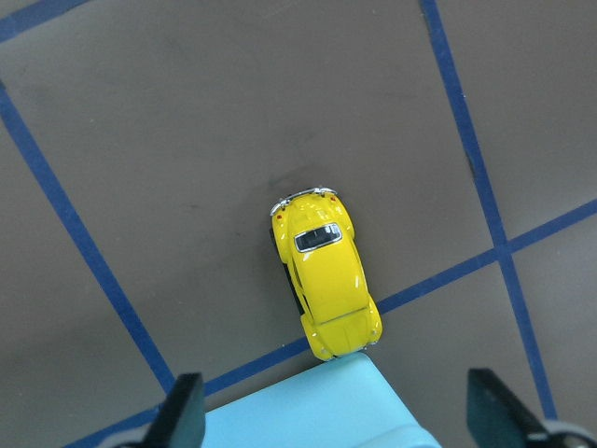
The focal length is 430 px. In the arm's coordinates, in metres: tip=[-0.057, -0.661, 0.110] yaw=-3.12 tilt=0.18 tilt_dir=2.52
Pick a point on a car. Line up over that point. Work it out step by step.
Car: at (312, 232)
Going straight down, the gripper lands at: (299, 296)
Gap right in the picture: about 0.008 m
Gap up in the picture: about 0.037 m
Picture right, in the arm's axes = (cos(yaw), sin(yaw)) = (cos(-3.12), sin(-3.12)) = (-1.000, -0.022)
Picture up, in the arm's axes = (-sin(yaw), cos(yaw)) = (0.022, -1.000)
Move = gap right * picture right + gap up * picture up = 0.008 * (-1.000, -0.022) + 0.037 * (0.022, -1.000) = (-0.007, -0.037) m
New position = tip + move = (-0.057, -0.661) + (-0.007, -0.037) = (-0.064, -0.698) m
Distance to move = sqrt((-0.007)^2 + (-0.037)^2) = 0.038 m
Lined up already (within 0.02 m)? 0.038 >= 0.02, so no
